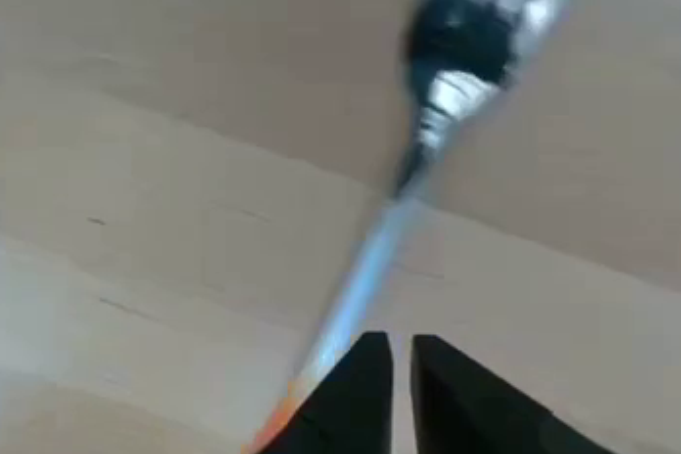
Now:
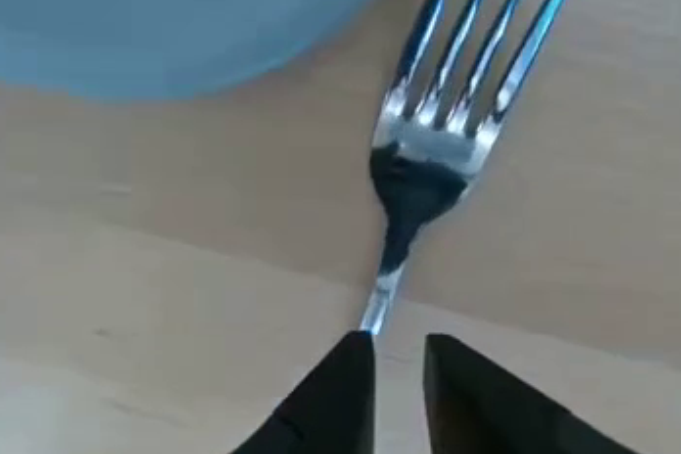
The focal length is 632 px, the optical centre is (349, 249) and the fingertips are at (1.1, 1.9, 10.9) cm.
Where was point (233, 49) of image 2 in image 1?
out of view
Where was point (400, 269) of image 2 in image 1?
[423, 173]
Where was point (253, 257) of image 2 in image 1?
[267, 147]
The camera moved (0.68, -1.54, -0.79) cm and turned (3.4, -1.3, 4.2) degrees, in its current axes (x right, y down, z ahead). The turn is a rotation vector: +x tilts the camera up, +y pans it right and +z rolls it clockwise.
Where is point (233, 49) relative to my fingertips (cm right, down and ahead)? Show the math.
Same point in image 1: out of view, so can't triangulate
Estimated depth ~ 12.8 cm
Right of the camera = (x - centre x) * depth / focal length = (233 - 349) * 12.8 / 632 = -2.3 cm
Down from the camera = (y - centre y) * depth / focal length = (49 - 249) * 12.8 / 632 = -4.1 cm
From the fingertips = (right, down, depth) - fingertips = (-2.3, -4.1, 12.8) - (1.1, 1.9, 10.9) = (-3.4, -6.0, 1.9) cm
Between the fingers? no
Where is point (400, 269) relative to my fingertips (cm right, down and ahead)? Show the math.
Same point in image 1: (423, 173)
Lens distortion: small
Corrected for the turn = (423, 173) rotated by (-3.4, 1.3, -4.2) degrees = (433, 205)
Shift in y = 205 - 269 = -64 px
Pixels from centre = 205 - 249 = -44 px
Depth = (focal length * move down - pixels from centre * move ahead) / shift = (632 * (-1.54) - (-44) * (-0.79)) / (-64) = (-973.28 - 34.76) / (-64) = -1008.04 / (-64) = 15.8 cm
Right of the camera = (x - centre x) * depth / focal length = (400 - 349) * 15.8 / 632 = 1.3 cm
Down from the camera = (y - centre y) * depth / focal length = (269 - 249) * 15.8 / 632 = 0.5 cm
From the fingertips = (right, down, depth) - fingertips = (1.3, 0.5, 15.8) - (1.1, 1.9, 10.9) = (0.2, -1.4, 4.9) cm
Between the fingers? no
